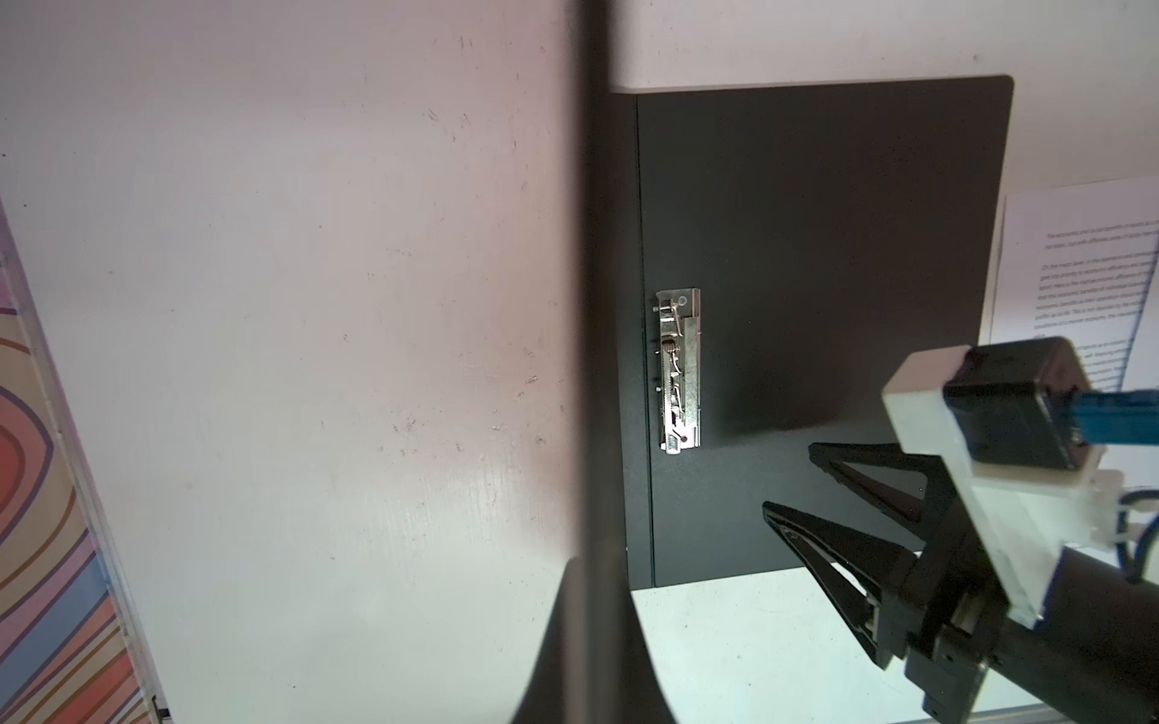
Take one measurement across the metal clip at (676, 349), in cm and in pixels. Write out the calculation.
Real size ≈ 10.3 cm
Opposite edges: (676, 289), (676, 454)
Size in pixels = 454 - 289 = 165 px
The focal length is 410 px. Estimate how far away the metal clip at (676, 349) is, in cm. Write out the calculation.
Distance = focal length × real size / size in pixels = 410 × 10.3 / 165 = 25.6 cm
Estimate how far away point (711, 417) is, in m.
0.27
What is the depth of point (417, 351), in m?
0.25
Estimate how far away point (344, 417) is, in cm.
25.2
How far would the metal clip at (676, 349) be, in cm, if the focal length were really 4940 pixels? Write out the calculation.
Distance = focal length × real size / size in pixels = 4940 × 10.3 / 165 = 308.4 cm
